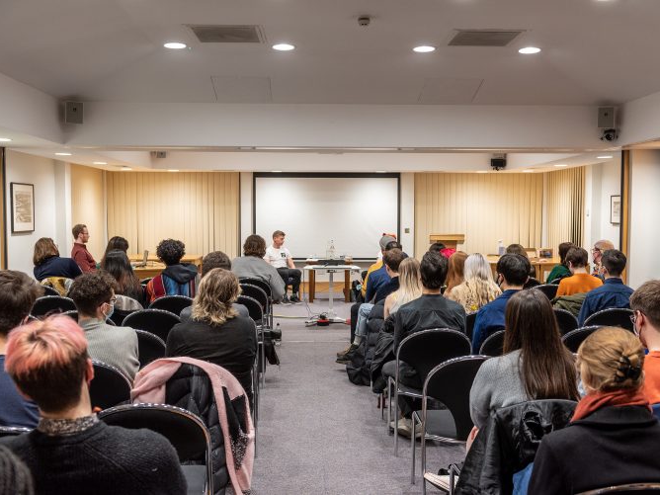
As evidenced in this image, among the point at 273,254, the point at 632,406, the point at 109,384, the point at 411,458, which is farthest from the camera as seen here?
the point at 273,254

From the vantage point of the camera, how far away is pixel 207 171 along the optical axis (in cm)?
1308

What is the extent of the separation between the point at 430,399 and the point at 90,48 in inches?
181

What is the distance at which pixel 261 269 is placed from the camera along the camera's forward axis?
7210 mm

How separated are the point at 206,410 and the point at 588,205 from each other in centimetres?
977

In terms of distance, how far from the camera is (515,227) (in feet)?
45.6

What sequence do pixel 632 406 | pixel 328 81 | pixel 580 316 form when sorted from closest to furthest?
pixel 632 406 < pixel 580 316 < pixel 328 81

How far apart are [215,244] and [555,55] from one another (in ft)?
27.5

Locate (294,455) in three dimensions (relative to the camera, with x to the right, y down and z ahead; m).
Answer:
(-0.22, 1.31, 4.28)

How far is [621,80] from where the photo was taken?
24.1 feet

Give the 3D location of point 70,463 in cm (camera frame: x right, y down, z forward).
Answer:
(-56, 47, 147)

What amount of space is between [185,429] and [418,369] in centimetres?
193

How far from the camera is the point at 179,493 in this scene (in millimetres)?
1614

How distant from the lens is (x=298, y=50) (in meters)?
6.71

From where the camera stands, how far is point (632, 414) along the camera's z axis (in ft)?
5.84

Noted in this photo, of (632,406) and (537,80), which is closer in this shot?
(632,406)

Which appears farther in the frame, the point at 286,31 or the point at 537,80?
the point at 537,80

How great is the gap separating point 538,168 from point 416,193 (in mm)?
2499

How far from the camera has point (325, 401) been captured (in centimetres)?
553

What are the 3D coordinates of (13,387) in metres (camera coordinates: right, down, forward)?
(-1.07, 0.47, 2.30)

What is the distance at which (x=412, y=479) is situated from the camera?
12.7 ft

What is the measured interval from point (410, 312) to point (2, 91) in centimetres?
482

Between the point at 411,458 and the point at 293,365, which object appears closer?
the point at 411,458
